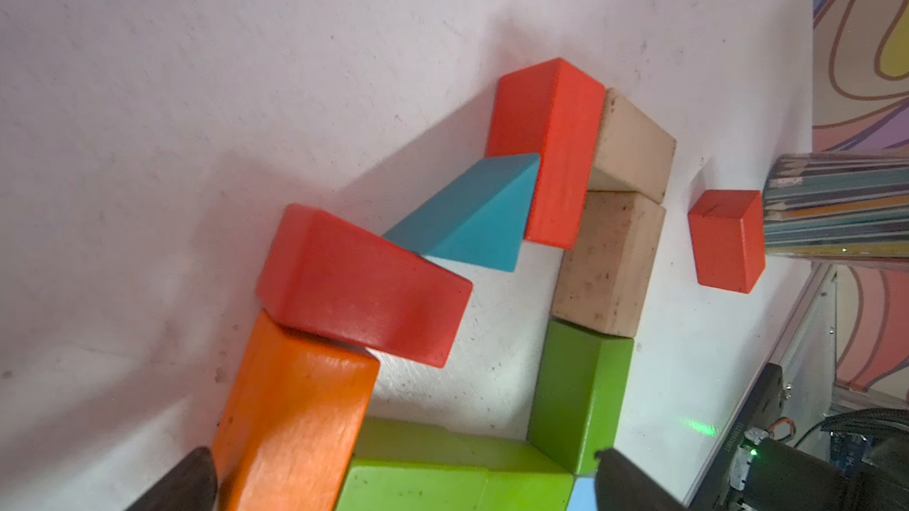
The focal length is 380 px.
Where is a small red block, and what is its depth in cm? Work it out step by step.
Location: (547, 114)
Edge pixels: (489, 140), (593, 159)
Size in pixels = √((593 - 489)² + (159 - 140)²) = 106 px
Physical size ≈ 3.9 cm
Depth = focal length × physical size / size in pixels = 380 × 3.9 / 106 = 14.0 cm
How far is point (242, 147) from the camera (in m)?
0.108
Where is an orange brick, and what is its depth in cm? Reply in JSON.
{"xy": [304, 384], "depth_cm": 9.7}
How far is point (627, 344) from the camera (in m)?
0.180
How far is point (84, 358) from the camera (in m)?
0.097
